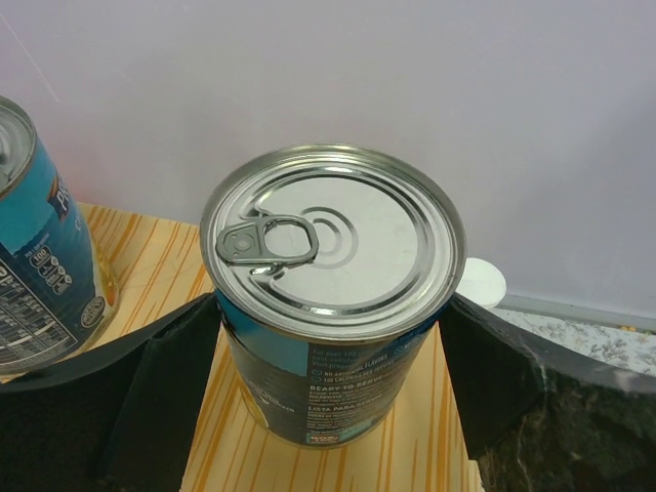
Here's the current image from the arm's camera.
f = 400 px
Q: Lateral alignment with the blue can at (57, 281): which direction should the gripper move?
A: left
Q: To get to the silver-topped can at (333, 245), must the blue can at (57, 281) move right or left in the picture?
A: right
